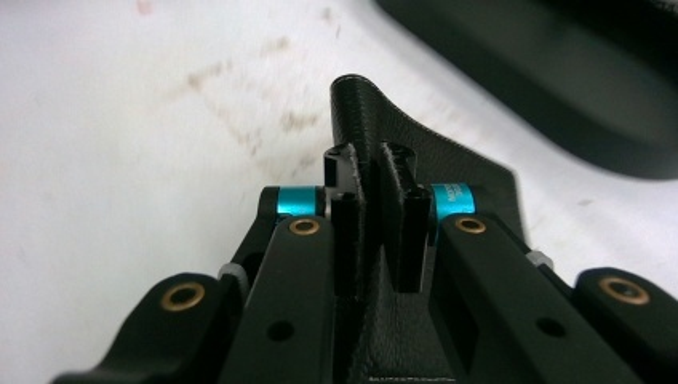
> How far does the camera sit from the point at (576, 120)? Round it.
About 0.20 meters
> camera to the point at (595, 196) distance pls
Round it.
About 0.20 meters
> Is the point at (510, 44) at a shallower depth than the point at (560, 138)? Write 1 for yes and 0 for no.
0
> How far from the point at (525, 156) is the point at (595, 196)? Round it.
About 0.04 meters
> How far is the point at (274, 96) from me, looking through this camera? Round it.
About 0.22 meters
> Tell me the distance from the viewpoint to the point at (525, 156). Round it.
About 0.21 meters
> what depth is the point at (50, 260) at
Round it.
About 0.15 meters
> How far is the point at (274, 96) located from the point at (510, 44)? Round it.
About 0.19 meters
